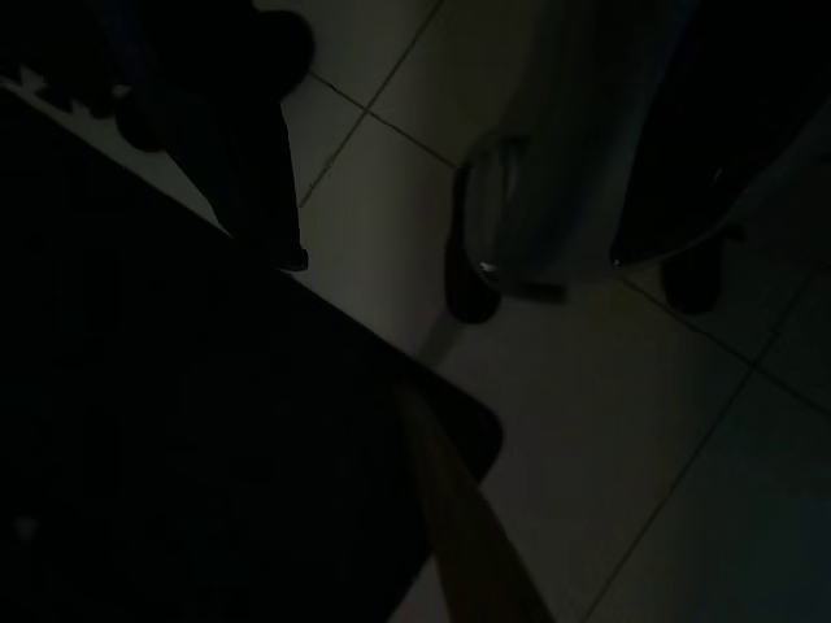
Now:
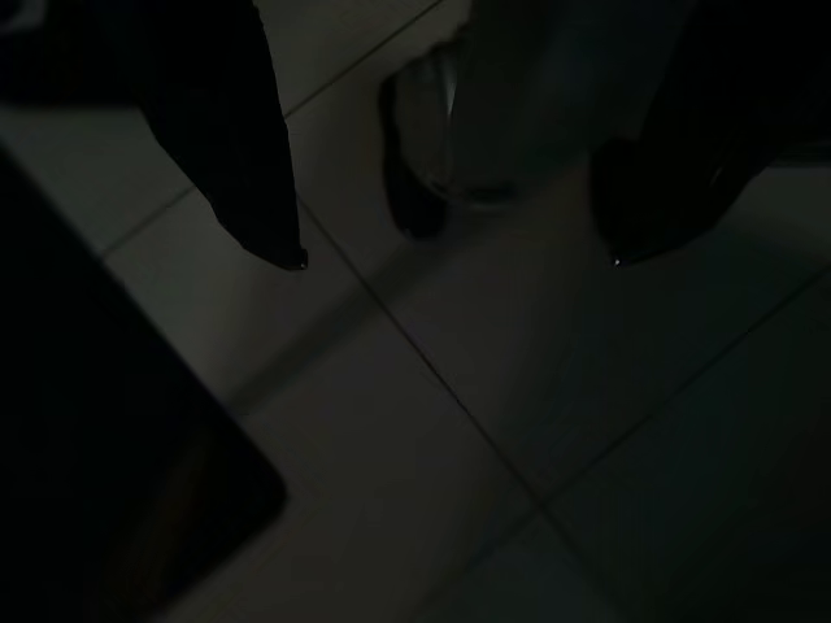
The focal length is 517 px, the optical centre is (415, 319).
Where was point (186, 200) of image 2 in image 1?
[321, 149]
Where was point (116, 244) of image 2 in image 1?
hidden
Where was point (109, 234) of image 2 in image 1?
hidden
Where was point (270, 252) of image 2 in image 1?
on the gripper
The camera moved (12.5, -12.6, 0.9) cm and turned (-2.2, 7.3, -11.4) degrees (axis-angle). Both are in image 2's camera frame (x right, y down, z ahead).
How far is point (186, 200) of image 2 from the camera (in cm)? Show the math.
Match in image 1: (321, 149)
Lens distortion: small
Without the rotation = (321, 149) rotated by (2.2, -7.3, 11.4) degrees = (289, 99)
Disparity in x = 289 − 186 = 103 px
Pixels from centre = 289 − 415 = -126 px
Depth = (focal length × move right − pixels from centre × move ahead) / disparity = (517 × 12.5 − (-126) × 0.9) / 103 = (6462.5 − (-113.4)) / 103 = 6575.9 / 103 = 63.8 cm
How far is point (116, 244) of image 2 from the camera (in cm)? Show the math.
Match in image 1: hidden, so can't triangulate
Estimated depth ≈ 62.3 cm
